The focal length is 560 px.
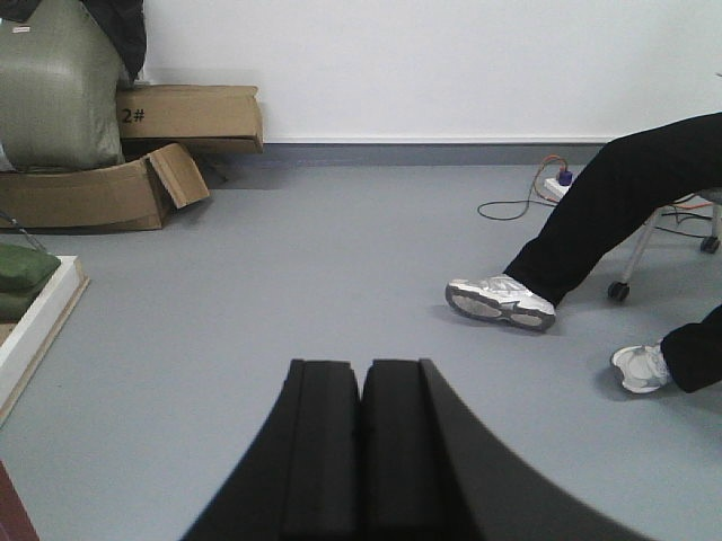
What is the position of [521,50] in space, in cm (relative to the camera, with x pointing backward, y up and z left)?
(-223.1, 80.3, -64.1)

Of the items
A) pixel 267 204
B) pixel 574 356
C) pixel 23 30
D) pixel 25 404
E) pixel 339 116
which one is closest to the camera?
pixel 25 404

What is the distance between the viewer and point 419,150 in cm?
247.3

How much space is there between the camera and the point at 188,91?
212.5cm

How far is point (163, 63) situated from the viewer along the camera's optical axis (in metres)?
2.227

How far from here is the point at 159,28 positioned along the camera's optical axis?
2153mm

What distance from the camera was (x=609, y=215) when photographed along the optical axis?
1469mm

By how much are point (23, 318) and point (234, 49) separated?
4.253ft

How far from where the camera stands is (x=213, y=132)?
2054 millimetres

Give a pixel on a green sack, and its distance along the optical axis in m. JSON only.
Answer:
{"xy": [56, 90], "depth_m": 1.728}

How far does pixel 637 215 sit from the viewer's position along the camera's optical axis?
4.821 feet

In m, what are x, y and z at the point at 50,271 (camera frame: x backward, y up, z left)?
(-1.557, -0.054, 0.859)

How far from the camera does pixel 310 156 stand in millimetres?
2466

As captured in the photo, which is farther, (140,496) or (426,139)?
(426,139)

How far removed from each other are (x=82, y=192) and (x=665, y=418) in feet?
5.872

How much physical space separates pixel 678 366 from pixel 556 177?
3.877ft

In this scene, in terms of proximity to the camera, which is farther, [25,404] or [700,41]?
[700,41]

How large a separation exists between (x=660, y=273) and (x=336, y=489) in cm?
198.8
